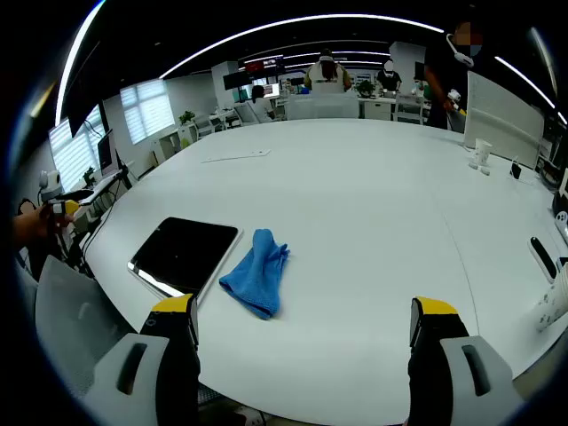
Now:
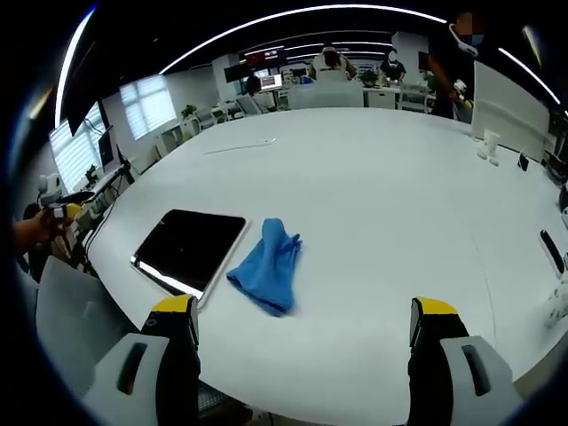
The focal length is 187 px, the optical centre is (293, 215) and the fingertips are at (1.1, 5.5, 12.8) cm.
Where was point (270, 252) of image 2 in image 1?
[259, 260]
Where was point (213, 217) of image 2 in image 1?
[208, 226]
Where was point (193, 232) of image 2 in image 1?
[189, 239]
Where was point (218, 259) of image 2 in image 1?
[212, 266]
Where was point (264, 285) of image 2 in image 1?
[253, 290]
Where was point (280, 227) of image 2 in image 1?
[270, 237]
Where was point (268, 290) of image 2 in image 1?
[257, 295]
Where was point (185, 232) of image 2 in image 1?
[180, 239]
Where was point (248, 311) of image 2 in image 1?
[238, 315]
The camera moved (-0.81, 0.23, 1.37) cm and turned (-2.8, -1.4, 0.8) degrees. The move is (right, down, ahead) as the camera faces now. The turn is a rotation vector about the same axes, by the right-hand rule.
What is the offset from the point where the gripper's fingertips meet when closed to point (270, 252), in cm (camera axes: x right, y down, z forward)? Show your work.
Same point in image 1: (259, 260)
Lens distortion: small
Corrected for the turn = (259, 260) rotated by (2.8, 1.4, -0.8) degrees = (265, 251)
Shift in x = 265 - 270 = -5 px, too small to triangulate
Depth ~ 21.6 cm
Right of the camera = (x - centre x) * depth / focal length = (270 - 293) * 21.6 / 187 = -2.7 cm
Down from the camera = (y - centre y) * depth / focal length = (252 - 215) * 21.6 / 187 = 4.3 cm
Offset = (right, down, depth) - fingertips = (-2.7, 4.3, 21.6) - (1.1, 5.5, 12.8) = (-3.8, -1.2, 8.8) cm
Between the fingers? no
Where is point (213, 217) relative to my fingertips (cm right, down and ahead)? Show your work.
Same point in image 1: (208, 226)
Lens distortion: small
Corrected for the turn = (208, 226) rotated by (2.8, 1.4, -0.8) degrees = (214, 218)
Shift in x = 214 - 213 = 1 px, too small to triangulate
Depth ~ 30.3 cm
Right of the camera ~ -13.9 cm
Down from the camera ~ 0.4 cm
Offset = (right, down, depth) - fingertips = (-13.9, 0.4, 30.3) - (1.1, 5.5, 12.8) = (-15.0, -5.1, 17.5) cm
Between the fingers? no
